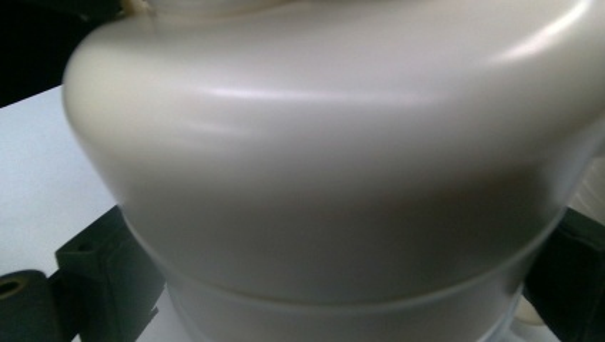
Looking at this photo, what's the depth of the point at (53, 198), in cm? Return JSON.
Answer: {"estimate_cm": 19.6}
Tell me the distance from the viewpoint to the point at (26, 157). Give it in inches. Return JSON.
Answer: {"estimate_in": 9.3}
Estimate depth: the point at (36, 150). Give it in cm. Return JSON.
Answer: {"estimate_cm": 24.1}
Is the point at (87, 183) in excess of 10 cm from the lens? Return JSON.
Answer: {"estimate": true}
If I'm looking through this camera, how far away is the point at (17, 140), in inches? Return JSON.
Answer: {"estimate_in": 10.1}
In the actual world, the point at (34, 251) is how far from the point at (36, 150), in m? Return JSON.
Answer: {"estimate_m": 0.117}
